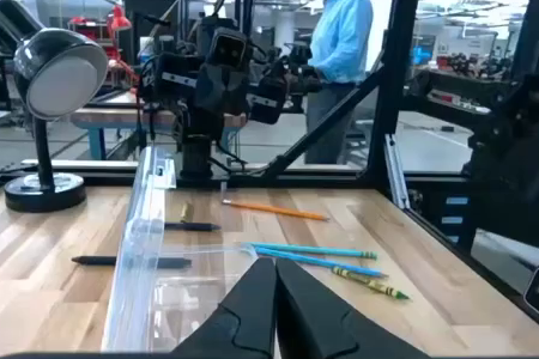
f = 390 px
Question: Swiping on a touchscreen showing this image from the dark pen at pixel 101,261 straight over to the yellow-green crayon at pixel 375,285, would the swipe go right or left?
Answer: right

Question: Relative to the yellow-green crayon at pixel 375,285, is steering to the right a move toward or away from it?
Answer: toward

